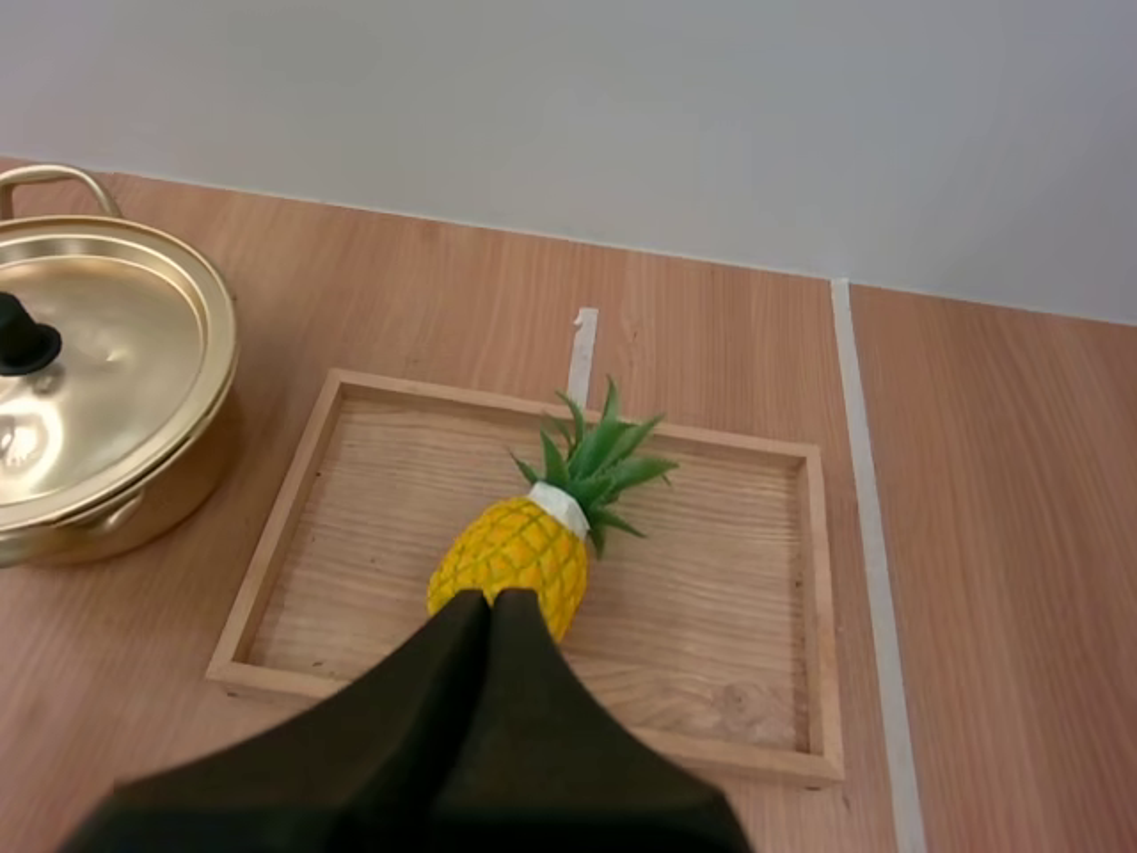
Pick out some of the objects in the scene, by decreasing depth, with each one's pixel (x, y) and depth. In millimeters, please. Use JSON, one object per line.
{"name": "wooden tray", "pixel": [709, 637], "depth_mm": 317}
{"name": "gold metal pot", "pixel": [118, 338], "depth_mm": 300}
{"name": "yellow toy pineapple", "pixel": [535, 541], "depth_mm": 275}

